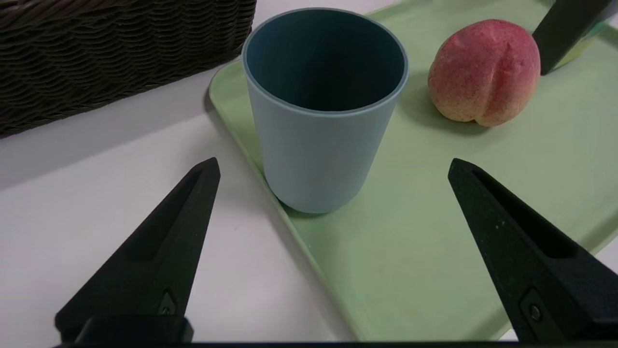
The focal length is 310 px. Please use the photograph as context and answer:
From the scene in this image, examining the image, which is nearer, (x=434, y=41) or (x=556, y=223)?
(x=556, y=223)

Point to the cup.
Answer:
(324,111)

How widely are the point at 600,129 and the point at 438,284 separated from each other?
20.3 cm

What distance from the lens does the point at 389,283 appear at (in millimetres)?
189

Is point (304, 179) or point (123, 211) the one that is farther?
point (123, 211)

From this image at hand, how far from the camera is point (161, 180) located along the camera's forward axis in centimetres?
22.5

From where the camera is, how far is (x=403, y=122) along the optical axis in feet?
0.836

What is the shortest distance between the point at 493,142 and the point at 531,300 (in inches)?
7.89

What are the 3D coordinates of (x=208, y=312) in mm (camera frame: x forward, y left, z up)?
(180, 58, -80)

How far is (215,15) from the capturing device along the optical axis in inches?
9.13

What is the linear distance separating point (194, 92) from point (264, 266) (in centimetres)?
16.6

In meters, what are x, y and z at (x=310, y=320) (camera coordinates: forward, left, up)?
(0.180, -0.001, -0.083)

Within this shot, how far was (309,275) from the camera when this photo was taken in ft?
0.631

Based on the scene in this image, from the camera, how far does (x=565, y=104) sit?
0.269 metres

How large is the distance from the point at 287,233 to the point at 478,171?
0.424 feet

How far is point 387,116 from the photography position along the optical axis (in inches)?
5.73

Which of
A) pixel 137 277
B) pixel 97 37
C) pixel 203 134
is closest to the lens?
pixel 137 277

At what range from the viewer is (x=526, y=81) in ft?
0.672
